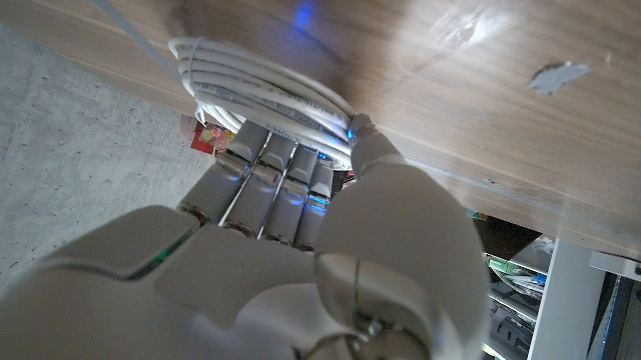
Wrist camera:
### Which has more distance from the camera: the surface at (458, 111) or the surface at (61, 89)?
The surface at (61, 89).

### Work out how far the surface at (560, 206) is from the camera's viewpoint.
311 millimeters.

### Answer this for the image: the surface at (568, 219) closer to the camera than the surface at (57, 243)? Reply YES or NO.
YES.

### What distance is the surface at (513, 277) from the camera at?
1771 millimeters.

### Tell me if the surface at (141, 57) is nearer to the camera than 400 millimeters. Reply YES or NO.
YES.

### Based on this photo, what's the distance between the surface at (568, 219) and the surface at (141, 57)?
653 millimeters.

